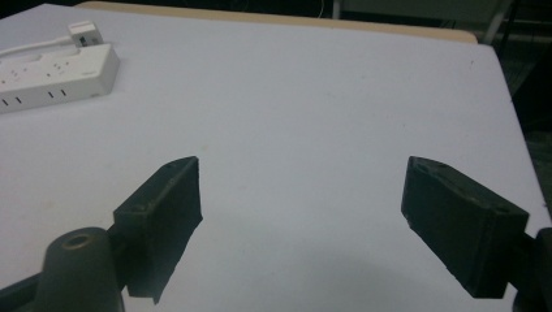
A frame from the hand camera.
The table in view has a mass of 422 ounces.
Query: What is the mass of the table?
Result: The table has a mass of 422 ounces.
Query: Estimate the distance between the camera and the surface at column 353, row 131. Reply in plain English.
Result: It's roughly 9.6 in from the lens.
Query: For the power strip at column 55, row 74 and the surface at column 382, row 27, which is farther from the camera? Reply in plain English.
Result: The surface at column 382, row 27 is the more distant one.
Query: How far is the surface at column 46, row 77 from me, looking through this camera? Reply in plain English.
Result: The depth is 12.0 in.
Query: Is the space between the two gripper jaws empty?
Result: Yes, it's empty.
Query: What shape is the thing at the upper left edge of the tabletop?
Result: It is a long rectangular box shape.
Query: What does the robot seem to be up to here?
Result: The open gripper is hovering over a mostly bare table, but it isn't clear what task it's doing.
